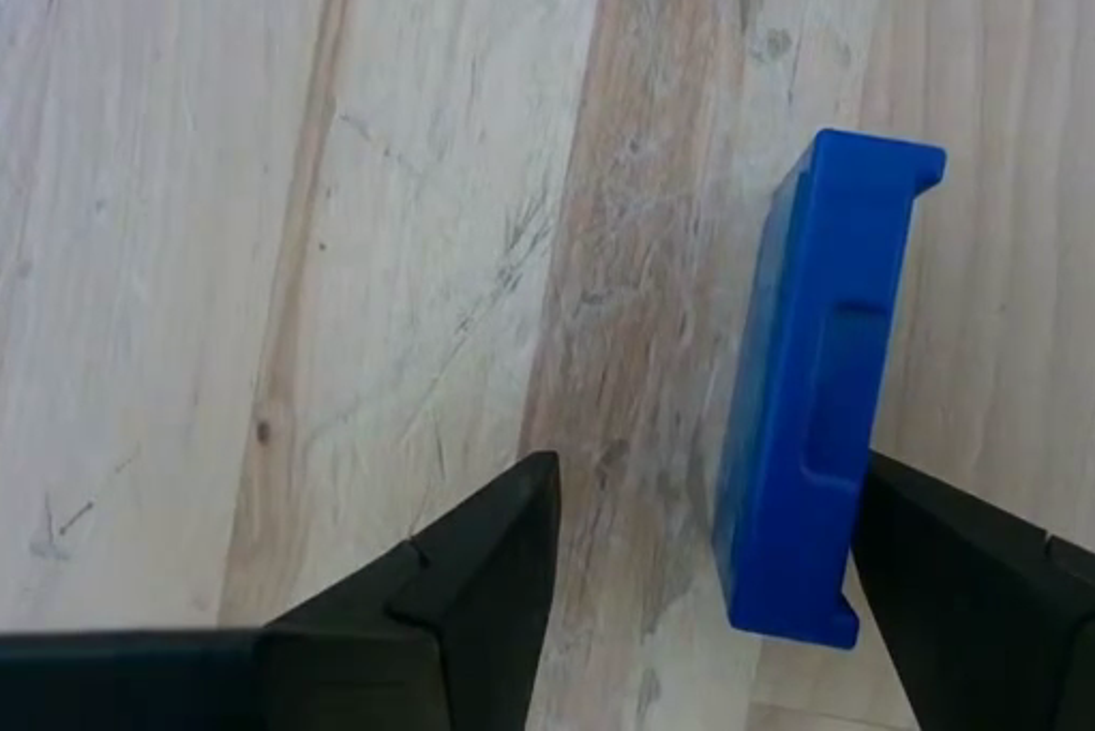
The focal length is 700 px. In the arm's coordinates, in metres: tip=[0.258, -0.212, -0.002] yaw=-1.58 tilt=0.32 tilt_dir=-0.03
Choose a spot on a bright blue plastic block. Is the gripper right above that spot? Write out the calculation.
Bright blue plastic block: at (821, 389)
Spot straight below the gripper: (690, 458)
Error right in the picture ≈ 0.014 m
Error up in the picture ≈ 0.015 m
Picture right, in the arm's axes = (cos(yaw), sin(yaw)) = (cos(-1.58), sin(-1.58)) = (-0.009, -1.000)
Picture up, in the arm's axes = (-sin(yaw), cos(yaw)) = (1.000, -0.009)
Move = error right × picture right + error up × picture up = 0.014 × (-0.009, -1.000) + 0.015 × (1.000, -0.009) = (0.015, -0.014) m
New position = tip + move = (0.258, -0.212) + (0.015, -0.014) = (0.273, -0.226) m
Length of the move = √(0.015² + (-0.014)²) = 0.021 m
Lined up (within 0.02 m)? 0.021 ≥ 0.02, so no
